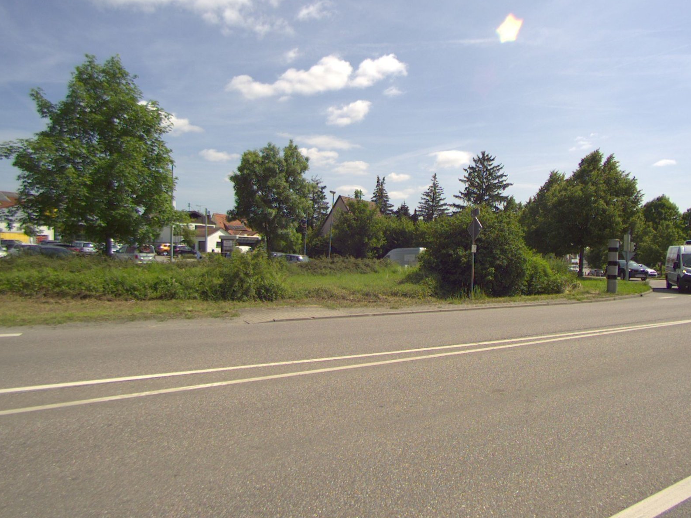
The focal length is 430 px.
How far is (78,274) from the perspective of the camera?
13.8 metres

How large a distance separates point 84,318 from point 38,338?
217 cm

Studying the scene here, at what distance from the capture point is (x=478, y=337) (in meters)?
8.10

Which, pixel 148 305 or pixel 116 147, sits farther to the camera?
pixel 116 147

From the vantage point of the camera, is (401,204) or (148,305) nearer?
(148,305)

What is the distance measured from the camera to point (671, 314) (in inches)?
463

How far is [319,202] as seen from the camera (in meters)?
73.6

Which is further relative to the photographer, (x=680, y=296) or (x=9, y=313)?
(x=680, y=296)

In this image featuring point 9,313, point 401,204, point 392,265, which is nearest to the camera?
point 9,313

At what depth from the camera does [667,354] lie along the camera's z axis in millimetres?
6773

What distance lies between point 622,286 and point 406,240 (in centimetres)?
3110

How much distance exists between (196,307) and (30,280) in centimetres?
572

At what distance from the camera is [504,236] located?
2237cm

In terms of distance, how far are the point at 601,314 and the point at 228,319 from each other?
32.2 ft

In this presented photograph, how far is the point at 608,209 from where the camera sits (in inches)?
1222

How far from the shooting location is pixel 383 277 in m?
24.6

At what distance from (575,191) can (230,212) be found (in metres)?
25.1

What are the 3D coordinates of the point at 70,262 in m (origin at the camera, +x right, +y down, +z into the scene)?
(-10.54, 0.12, 16.73)

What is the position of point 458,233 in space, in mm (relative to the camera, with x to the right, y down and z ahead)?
(6002, -1269, 22669)

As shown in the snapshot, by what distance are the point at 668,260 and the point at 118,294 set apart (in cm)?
2602

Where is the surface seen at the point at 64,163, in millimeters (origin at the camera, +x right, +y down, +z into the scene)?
(-12349, -4051, 19235)

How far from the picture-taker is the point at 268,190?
1012 inches

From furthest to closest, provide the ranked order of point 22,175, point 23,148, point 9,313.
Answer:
point 22,175 → point 23,148 → point 9,313
